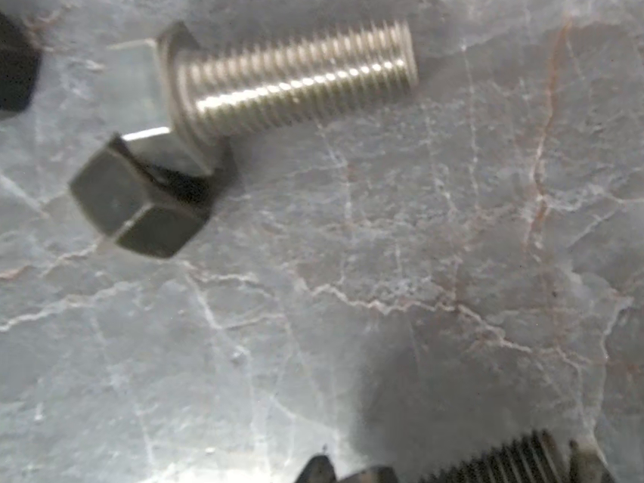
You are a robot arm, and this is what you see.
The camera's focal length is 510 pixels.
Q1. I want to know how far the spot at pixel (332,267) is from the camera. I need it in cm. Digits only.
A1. 10.8

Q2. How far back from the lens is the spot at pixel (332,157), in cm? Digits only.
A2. 10.6

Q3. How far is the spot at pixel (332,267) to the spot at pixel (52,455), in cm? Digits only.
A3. 7.3

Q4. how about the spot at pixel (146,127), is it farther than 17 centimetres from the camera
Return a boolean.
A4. false

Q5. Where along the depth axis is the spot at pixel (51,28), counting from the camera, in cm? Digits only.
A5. 12.1

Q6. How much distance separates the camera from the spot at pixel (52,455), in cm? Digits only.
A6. 13.3

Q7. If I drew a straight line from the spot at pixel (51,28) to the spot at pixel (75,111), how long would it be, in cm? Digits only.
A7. 1.7

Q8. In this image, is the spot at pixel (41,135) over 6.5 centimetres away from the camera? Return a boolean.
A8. true

